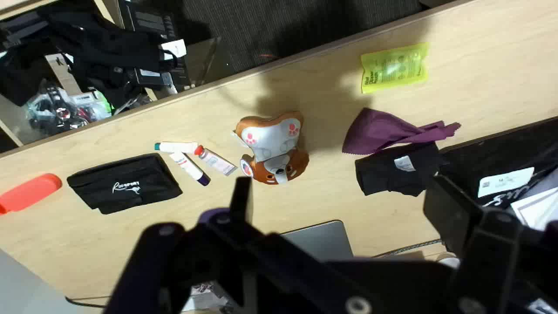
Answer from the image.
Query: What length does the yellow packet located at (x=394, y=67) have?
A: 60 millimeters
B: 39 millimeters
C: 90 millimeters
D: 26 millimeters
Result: C
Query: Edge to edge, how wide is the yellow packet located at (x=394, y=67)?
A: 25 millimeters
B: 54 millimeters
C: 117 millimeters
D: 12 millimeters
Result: B
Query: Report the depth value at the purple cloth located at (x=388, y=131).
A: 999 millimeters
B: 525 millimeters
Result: B
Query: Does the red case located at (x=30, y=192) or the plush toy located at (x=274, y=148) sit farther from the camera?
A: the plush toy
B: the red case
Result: B
